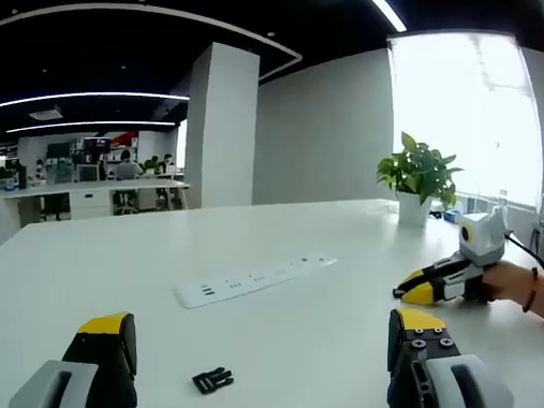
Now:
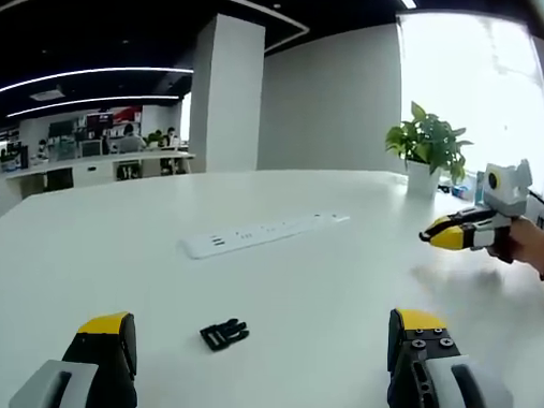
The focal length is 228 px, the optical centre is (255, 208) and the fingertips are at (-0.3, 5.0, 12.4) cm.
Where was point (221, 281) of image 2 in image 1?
[211, 331]
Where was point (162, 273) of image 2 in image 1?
[158, 320]
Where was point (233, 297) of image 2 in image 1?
[223, 346]
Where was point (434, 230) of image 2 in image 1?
[407, 285]
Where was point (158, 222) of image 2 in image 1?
[153, 266]
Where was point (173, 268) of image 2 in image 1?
[168, 317]
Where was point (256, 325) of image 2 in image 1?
[241, 373]
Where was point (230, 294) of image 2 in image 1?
[220, 343]
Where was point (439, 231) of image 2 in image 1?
[412, 287]
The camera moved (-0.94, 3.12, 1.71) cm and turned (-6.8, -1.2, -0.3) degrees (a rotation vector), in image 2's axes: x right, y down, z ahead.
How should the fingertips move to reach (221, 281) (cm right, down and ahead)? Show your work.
Match in image 1: (211, 331)
Lens distortion: too large to triangulate
Estimated depth ~ 20.7 cm
Right of the camera ~ -3.3 cm
Down from the camera ~ 6.9 cm
Offset = (right, down, depth) - fingertips = (-3.3, 6.9, 20.7) - (-0.3, 5.0, 12.4) = (-3.0, 1.9, 8.3) cm
Is that point where the fingertips would close? no
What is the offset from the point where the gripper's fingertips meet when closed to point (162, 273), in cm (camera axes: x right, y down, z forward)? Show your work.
Match in image 1: (158, 320)
Lens distortion: too large to triangulate
Estimated depth ~ 21.1 cm
Right of the camera ~ -9.5 cm
Down from the camera ~ 6.5 cm
Offset = (right, down, depth) - fingertips = (-9.5, 6.5, 21.1) - (-0.3, 5.0, 12.4) = (-9.2, 1.5, 8.7) cm
Is that point where the fingertips would close? no
